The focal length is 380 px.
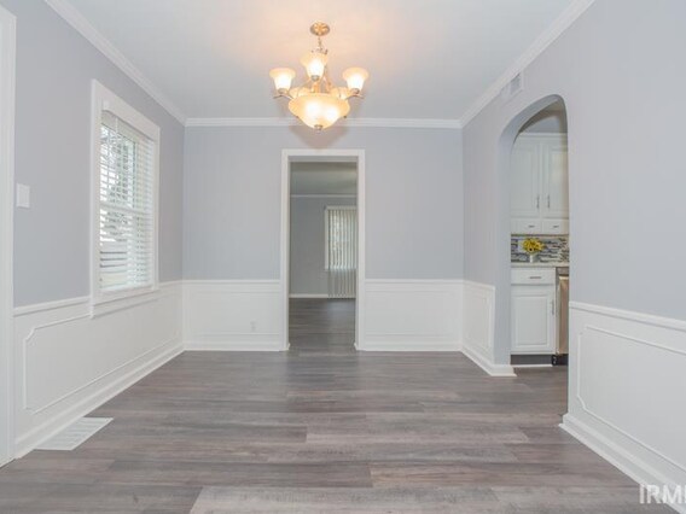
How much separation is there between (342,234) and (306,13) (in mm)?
7492

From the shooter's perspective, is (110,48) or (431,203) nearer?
(110,48)

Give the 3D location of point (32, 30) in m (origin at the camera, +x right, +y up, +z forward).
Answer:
(-1.72, 1.25, 2.05)

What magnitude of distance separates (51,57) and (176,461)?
243 centimetres

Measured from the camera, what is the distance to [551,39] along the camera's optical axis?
2632 mm

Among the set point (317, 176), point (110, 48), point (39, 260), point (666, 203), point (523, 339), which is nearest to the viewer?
point (666, 203)

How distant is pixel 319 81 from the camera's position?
7.87 feet

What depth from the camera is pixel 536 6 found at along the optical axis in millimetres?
2390

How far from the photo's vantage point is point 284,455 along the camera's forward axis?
81.6 inches

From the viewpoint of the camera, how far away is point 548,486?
73.4 inches

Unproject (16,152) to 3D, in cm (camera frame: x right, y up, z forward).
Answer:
(-172, 55, 195)

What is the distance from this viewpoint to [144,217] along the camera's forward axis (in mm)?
3394

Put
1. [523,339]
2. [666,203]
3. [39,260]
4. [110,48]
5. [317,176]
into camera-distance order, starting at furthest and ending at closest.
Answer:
[317,176] > [523,339] > [110,48] > [39,260] > [666,203]

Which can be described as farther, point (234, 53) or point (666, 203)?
point (234, 53)

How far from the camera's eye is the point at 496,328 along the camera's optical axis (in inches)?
140

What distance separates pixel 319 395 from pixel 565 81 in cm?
276

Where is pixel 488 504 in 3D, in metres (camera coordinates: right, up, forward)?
(0.64, -1.09, 1.72)

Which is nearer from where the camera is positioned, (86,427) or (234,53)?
(86,427)

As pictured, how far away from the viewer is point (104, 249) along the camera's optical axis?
284cm

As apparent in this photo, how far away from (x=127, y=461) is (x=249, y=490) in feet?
2.40

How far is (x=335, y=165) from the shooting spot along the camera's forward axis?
670 cm

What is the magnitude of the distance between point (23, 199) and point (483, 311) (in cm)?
368

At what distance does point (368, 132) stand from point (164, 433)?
3512mm
